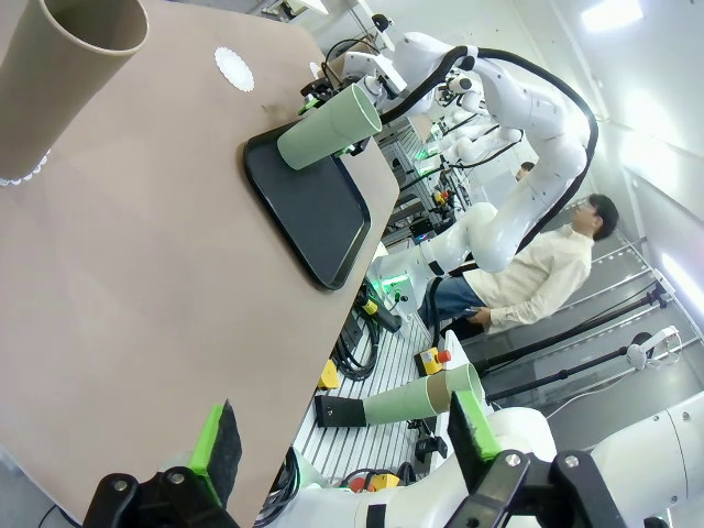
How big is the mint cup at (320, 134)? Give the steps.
True size ~ 16.7 cm
Edges: (284, 158), (372, 103)
Size in the image = sqrt((372 - 284)**2 + (158 - 103)**2) = 104 px
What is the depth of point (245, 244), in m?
0.471
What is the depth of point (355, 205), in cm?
83.1
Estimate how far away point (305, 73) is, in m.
0.886
